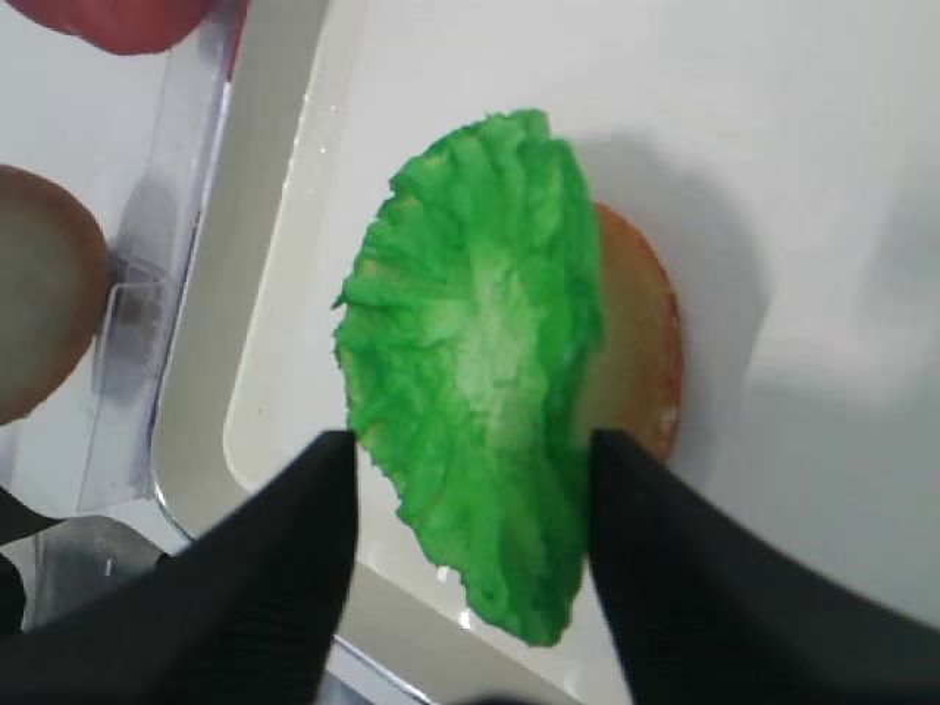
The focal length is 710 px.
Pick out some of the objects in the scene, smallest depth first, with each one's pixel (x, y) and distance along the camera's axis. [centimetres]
- white tray: [780, 160], 17.6 cm
- brown round bun: [55, 272], 25.0 cm
- clear plastic container: [134, 138], 27.5 cm

